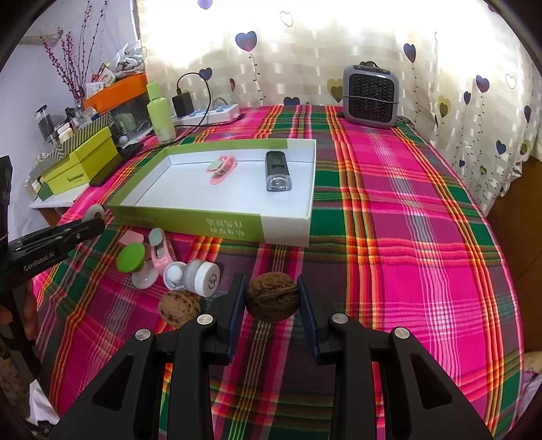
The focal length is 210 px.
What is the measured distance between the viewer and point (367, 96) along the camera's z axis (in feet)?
1.038

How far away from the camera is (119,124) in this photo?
49.2 centimetres

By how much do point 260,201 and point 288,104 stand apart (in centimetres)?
42.7

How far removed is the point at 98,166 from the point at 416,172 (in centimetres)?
68.5

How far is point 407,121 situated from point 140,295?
62.9 cm

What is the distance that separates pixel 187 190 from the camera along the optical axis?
0.845 feet

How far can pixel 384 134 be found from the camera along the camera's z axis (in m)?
0.334

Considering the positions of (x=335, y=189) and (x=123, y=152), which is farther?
(x=123, y=152)

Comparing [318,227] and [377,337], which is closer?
[377,337]

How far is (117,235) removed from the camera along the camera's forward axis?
0.717 ft

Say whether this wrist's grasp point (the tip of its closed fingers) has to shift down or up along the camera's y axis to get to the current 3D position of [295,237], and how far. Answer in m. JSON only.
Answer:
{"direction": "up", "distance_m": 0.028}

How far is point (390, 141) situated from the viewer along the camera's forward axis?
31.0 cm

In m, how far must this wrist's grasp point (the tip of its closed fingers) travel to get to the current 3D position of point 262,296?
0.027

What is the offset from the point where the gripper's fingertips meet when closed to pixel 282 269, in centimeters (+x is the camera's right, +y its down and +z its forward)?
(0.9, -0.3, 3.6)

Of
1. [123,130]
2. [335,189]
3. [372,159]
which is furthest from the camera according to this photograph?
[123,130]

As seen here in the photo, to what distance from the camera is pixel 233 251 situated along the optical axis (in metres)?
0.182

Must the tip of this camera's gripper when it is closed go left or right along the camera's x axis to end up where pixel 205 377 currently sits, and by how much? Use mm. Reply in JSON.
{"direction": "left", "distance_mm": 21}

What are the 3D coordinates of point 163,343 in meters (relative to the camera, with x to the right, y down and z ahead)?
(-0.040, 0.044, 0.062)

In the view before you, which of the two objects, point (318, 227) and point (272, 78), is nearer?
point (318, 227)

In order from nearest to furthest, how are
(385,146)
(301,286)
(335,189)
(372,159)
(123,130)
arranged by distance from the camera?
(301,286) < (335,189) < (372,159) < (385,146) < (123,130)

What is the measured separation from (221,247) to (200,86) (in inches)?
24.18

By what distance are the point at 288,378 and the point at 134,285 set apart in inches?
6.25

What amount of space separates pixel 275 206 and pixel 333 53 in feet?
1.661

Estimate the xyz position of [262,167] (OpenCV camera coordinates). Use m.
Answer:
(-0.009, -0.081, 0.271)

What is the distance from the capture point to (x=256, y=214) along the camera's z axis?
0.161 m

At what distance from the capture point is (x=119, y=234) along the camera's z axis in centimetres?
21.8

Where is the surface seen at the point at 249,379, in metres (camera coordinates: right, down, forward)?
(-0.013, 0.099, 0.108)
